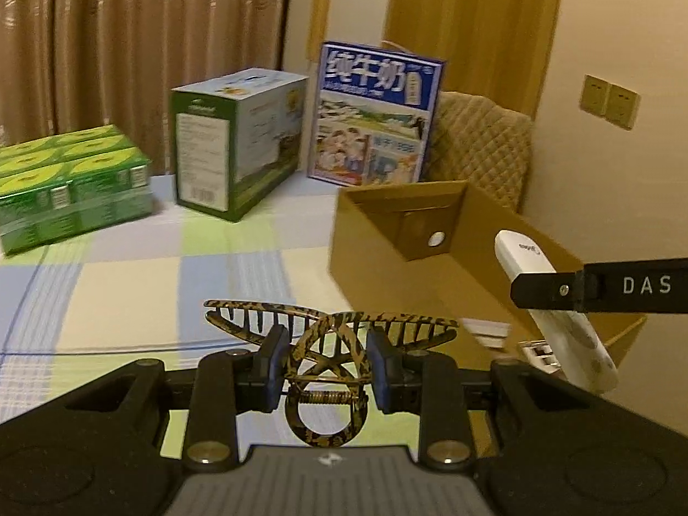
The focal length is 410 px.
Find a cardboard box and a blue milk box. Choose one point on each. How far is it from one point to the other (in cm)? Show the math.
Cardboard box: pixel (237, 124), depth ≈ 56.5 cm
Blue milk box: pixel (375, 106), depth ≈ 72.0 cm
Offset in the image plane ≈ 22.7 cm
Depth offset = 72.0 − 56.5 = 15.5 cm
Total distance = √(offset in the image plane² + depth offset²) = √(22.7² + 15.5²) = 27.5 cm
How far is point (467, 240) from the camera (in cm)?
59.6
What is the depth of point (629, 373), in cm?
76.1
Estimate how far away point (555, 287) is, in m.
0.176
